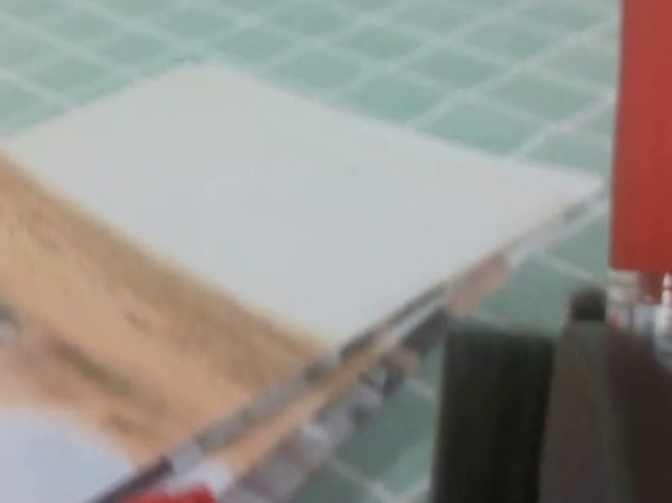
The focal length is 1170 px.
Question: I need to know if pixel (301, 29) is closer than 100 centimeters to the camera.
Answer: Yes

